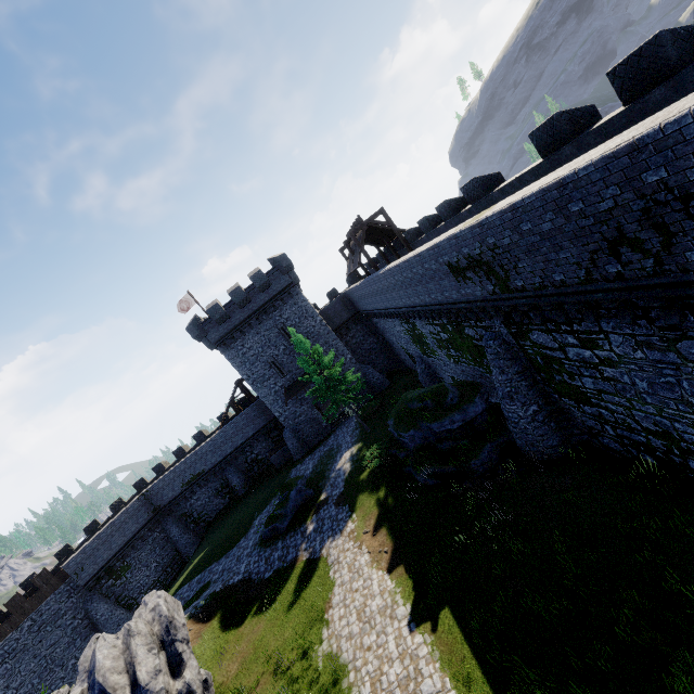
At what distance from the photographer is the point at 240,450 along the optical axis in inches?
1505

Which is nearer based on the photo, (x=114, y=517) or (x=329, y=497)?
(x=329, y=497)

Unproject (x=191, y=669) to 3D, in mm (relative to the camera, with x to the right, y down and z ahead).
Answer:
(-5707, 11832, 12727)

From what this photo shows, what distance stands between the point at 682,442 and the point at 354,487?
56.9 feet

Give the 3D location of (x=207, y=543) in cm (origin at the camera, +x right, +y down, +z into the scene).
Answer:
(-1309, 1849, 3259)

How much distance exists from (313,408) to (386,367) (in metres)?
9.64

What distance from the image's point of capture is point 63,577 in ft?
102

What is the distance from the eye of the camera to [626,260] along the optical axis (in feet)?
21.8

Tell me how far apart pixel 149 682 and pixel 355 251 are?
2512 cm

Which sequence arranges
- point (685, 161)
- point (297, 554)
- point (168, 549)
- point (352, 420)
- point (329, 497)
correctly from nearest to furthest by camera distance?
point (685, 161) → point (297, 554) → point (329, 497) → point (352, 420) → point (168, 549)

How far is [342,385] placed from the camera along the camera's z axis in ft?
89.7

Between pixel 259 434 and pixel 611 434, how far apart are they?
33253 mm

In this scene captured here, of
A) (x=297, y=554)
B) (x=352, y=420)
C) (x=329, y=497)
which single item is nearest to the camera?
(x=297, y=554)

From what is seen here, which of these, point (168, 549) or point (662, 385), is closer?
point (662, 385)

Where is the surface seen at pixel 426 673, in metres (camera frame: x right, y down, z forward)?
(2.49, 10.21, 10.84)

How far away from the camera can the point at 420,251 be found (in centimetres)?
1425

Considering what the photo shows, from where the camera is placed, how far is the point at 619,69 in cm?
844

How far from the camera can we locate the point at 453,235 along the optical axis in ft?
36.8

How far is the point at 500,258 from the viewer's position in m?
9.95

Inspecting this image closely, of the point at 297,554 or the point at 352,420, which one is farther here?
the point at 352,420

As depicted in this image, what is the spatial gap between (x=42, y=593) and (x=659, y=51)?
160 feet

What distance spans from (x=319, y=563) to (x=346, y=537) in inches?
78.2

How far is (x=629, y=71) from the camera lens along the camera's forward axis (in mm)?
8297
